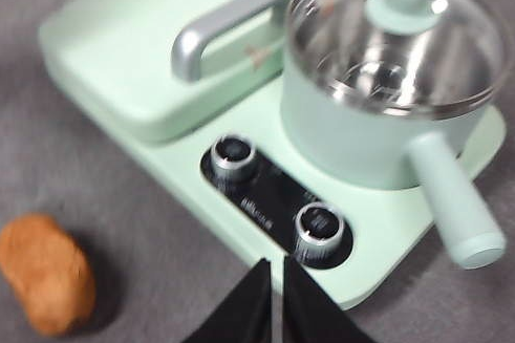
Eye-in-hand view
Question: Suppose a caption reads 'the small steamer seen at x=381, y=110 appears on the right side of the potato seen at x=44, y=273'. Is the caption in error?
Answer: no

Question: In a per-half count of items, which half's total, left or right, does the potato seen at x=44, y=273 not add to?
Answer: right

